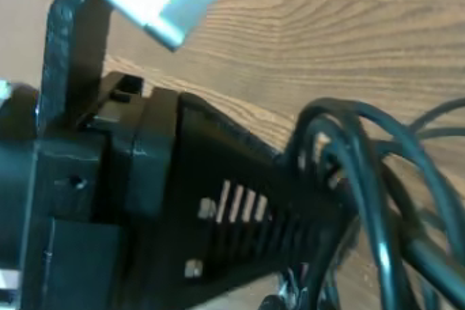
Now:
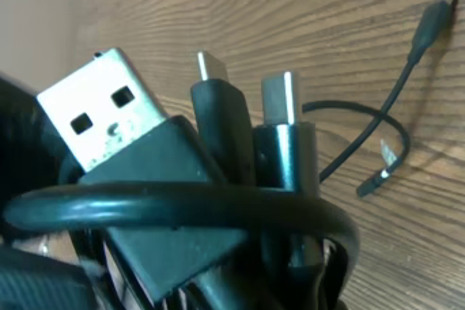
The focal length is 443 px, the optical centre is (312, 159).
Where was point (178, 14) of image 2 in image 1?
[245, 17]
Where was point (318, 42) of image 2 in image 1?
[402, 77]
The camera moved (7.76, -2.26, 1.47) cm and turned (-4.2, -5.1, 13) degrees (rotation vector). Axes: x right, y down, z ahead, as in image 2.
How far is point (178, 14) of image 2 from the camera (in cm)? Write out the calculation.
Match in image 1: (245, 17)
Lens distortion: small
With the camera's turn undone = (245, 17) rotated by (4.2, 5.1, -13) degrees = (249, -3)
Shift in x = 249 − 178 = 71 px
Pixels from centre = 249 − 312 = -63 px
Depth = (focal length × move right − pixels from centre × move ahead) ÷ shift = (443 × 7.76 − (-63) × 1.47) ÷ 71 = (3437.68 − (-92.61)) ÷ 71 = 3530.29 ÷ 71 = 49.7 cm
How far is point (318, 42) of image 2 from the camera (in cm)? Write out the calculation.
Match in image 1: (402, 77)
Lens distortion: small
With the camera's turn undone = (402, 77) rotated by (4.2, 5.1, -13) degrees = (420, 17)
Shift in x = 420 − 318 = 102 px
Pixels from centre = 420 − 312 = 108 px
Depth = (focal length × move right − pixels from centre × move ahead) ÷ shift = (443 × 7.76 − 108 × 1.47) ÷ 102 = (3437.68 − 158.76) ÷ 102 = 3278.92 ÷ 102 = 32.1 cm
